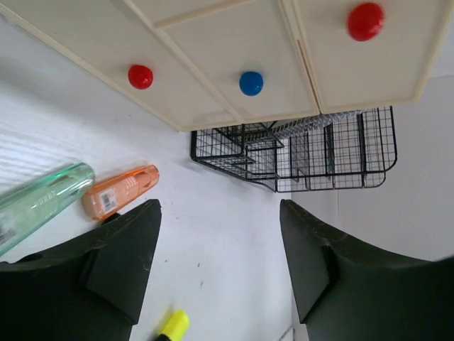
After a horizontal mirror of the image, is the blue knob @ x=251, y=81 found to the left or right of the red knob @ x=366, y=19?
Answer: Right
Which way should the camera pan to bring the red knob @ x=366, y=19 to the centre of the view, right or left?
Answer: Right
